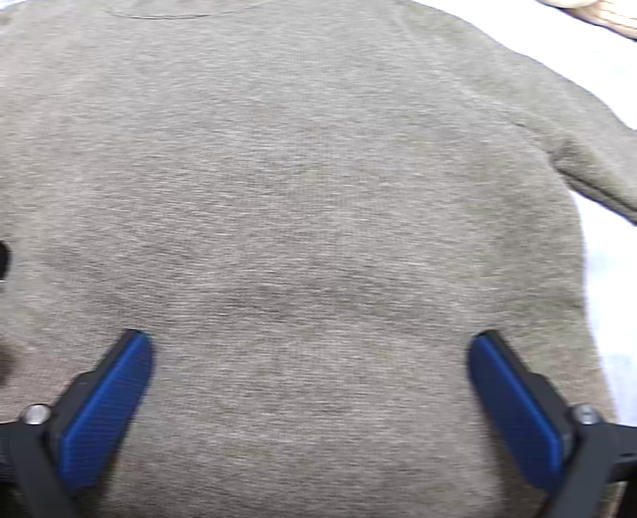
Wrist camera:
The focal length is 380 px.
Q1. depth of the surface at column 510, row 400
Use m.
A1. ~0.077 m.

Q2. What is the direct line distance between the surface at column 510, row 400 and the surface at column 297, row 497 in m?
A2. ~0.054 m.

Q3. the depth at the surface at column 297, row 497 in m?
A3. ~0.074 m.

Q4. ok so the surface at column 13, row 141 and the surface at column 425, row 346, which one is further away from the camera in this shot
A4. The surface at column 13, row 141.

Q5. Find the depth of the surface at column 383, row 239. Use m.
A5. ~0.115 m.

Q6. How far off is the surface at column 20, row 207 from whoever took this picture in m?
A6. ~0.108 m.

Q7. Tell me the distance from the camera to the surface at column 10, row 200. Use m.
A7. ~0.109 m.

